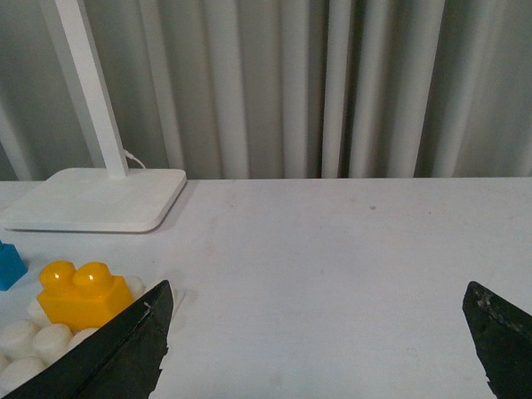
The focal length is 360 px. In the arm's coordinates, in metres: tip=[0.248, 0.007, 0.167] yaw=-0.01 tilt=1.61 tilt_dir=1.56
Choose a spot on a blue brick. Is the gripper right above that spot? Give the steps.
Blue brick: pixel (12, 268)
Going straight down, the gripper lands: below the picture
Error right in the picture ~ -0.291 m
Error up in the picture ~ 0.210 m
Picture right, in the arm's axes = (cos(yaw), sin(yaw)) = (cos(-0.01), sin(-0.01)) = (1.000, -0.010)
Picture up, in the arm's axes = (-sin(yaw), cos(yaw)) = (0.010, 1.000)
Move = error right * picture right + error up * picture up = -0.291 * (1.000, -0.010) + 0.210 * (0.010, 1.000) = (-0.289, 0.213) m
New position = tip + move = (0.248, 0.007) + (-0.289, 0.213) = (-0.041, 0.220) m
Distance to move = sqrt((-0.289)**2 + 0.213**2) = 0.359 m
Lined up (within 0.02 m)? 0.359 >= 0.02, so no
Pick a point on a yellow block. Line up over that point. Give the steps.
Yellow block: pixel (81, 299)
Going straight down, the gripper lands: below the picture
Error right in the picture ~ -0.163 m
Error up in the picture ~ 0.123 m
Picture right, in the arm's axes = (cos(yaw), sin(yaw)) = (cos(-0.01), sin(-0.01)) = (1.000, -0.010)
Picture up, in the arm's axes = (-sin(yaw), cos(yaw)) = (0.010, 1.000)
Move = error right * picture right + error up * picture up = -0.163 * (1.000, -0.010) + 0.123 * (0.010, 1.000) = (-0.162, 0.125) m
New position = tip + move = (0.248, 0.007) + (-0.162, 0.125) = (0.086, 0.132) m
Distance to move = sqrt((-0.162)**2 + 0.125**2) = 0.205 m
Already lined up (within 0.02 m)? 0.205 >= 0.02, so no
